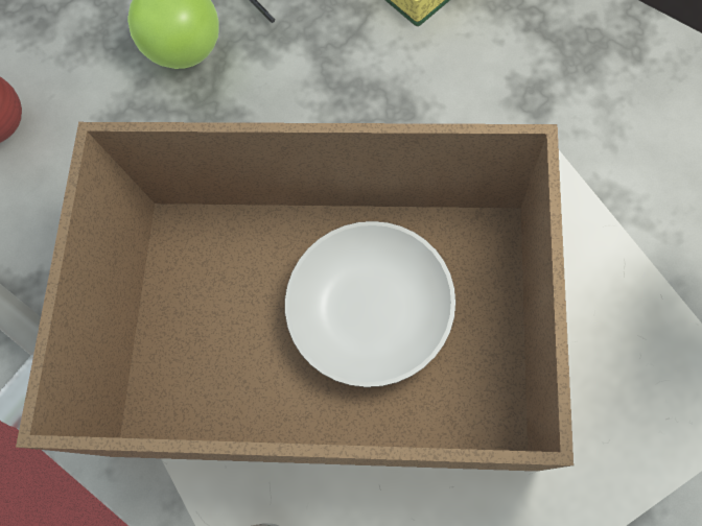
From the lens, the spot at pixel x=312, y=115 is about 572mm away.
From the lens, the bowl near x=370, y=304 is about 509mm away.
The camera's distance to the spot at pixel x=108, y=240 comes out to 477mm.
